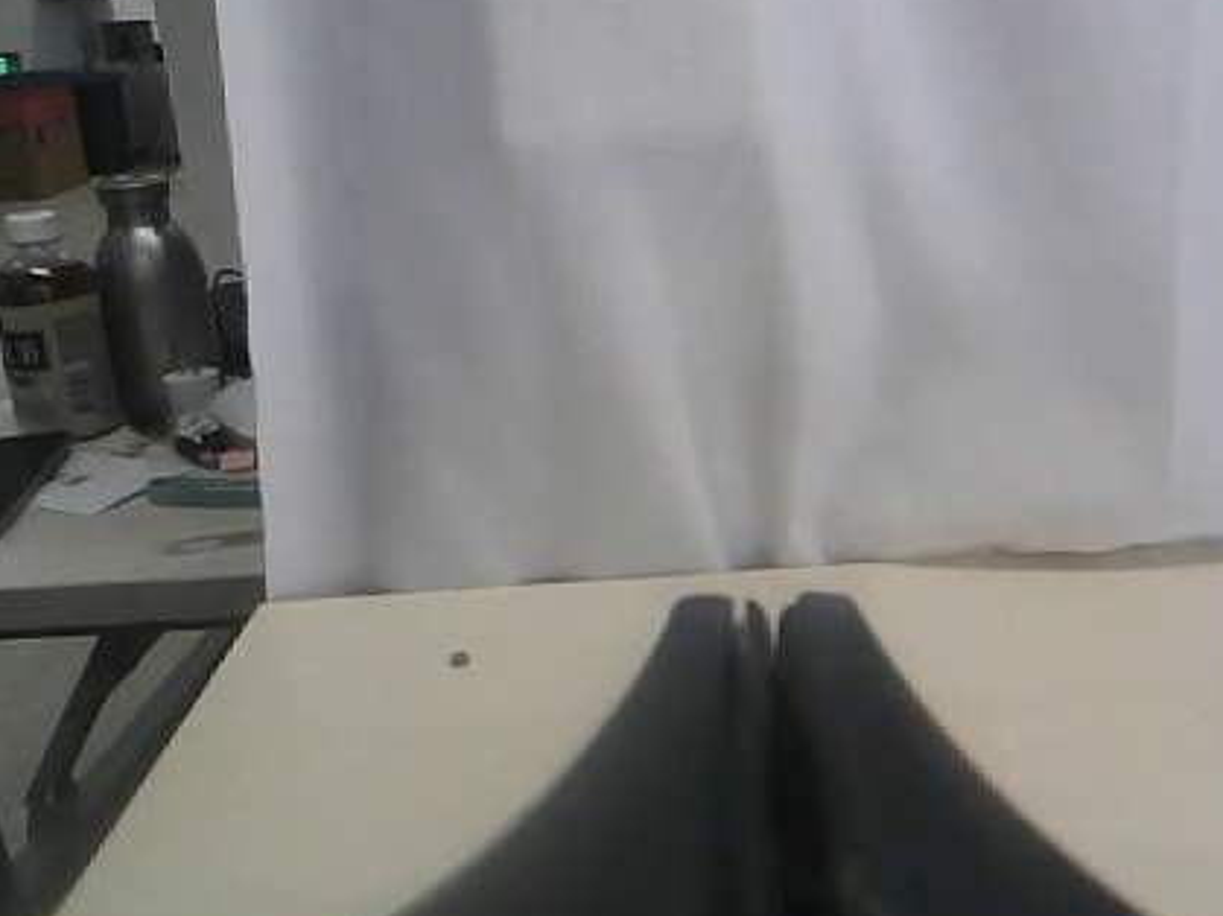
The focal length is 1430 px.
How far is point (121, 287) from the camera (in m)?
1.07
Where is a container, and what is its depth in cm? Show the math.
Location: (45, 293)
Opposite edges: (30, 211), (68, 429)
Span in the image = √((68 − 30)² + (429 − 211)²) = 221 px
Actual span ≈ 16.1 cm
Depth = focal length × actual span ÷ span in the image = 1430 × 16.1 ÷ 221 = 104.2 cm
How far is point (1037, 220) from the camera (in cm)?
68.7
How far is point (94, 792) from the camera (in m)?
1.09
